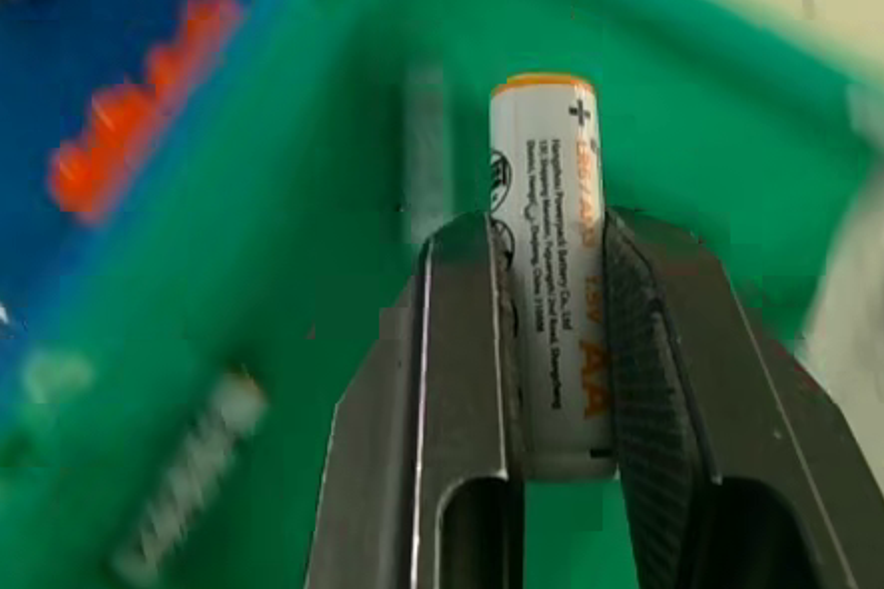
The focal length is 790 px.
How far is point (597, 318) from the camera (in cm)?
8.6
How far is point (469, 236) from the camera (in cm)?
8.4
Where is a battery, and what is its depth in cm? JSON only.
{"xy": [547, 174], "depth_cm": 9.4}
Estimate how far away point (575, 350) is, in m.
0.084
